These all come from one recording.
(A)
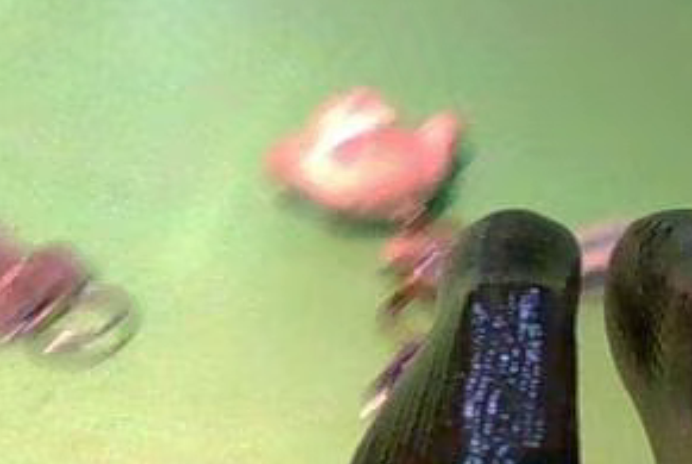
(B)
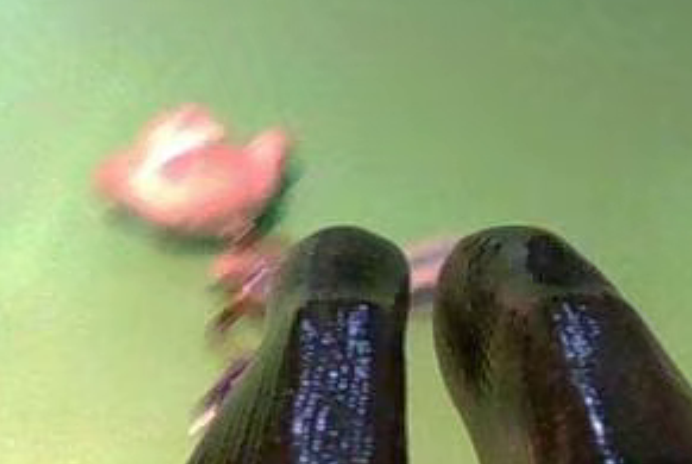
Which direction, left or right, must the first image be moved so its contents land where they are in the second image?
left

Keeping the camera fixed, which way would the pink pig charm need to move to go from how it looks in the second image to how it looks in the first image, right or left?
right

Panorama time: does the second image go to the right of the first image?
yes

